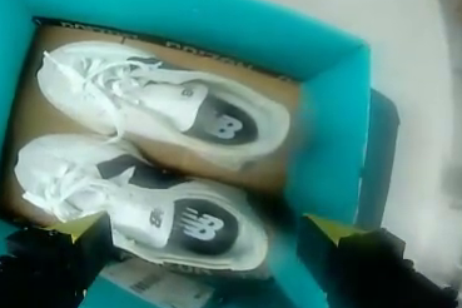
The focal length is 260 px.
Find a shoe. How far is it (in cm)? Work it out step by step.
Pixel: (110, 87)
Opposite edges: (151, 138), (175, 65)
Apparent size = sqrt((175 - 151)**2 + (138 - 65)**2) = 77 px
Physical size ~ 7.2 cm
Depth = focal length * physical size / apparent size = 260 * 7.2 / 77 = 24.3 cm
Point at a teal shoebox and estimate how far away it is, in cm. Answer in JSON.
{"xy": [202, 15], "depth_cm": 24.0}
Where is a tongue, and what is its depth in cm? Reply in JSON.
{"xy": [172, 100], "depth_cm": 23.5}
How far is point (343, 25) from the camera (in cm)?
130.7
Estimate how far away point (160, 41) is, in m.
0.33
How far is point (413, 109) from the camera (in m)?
1.33
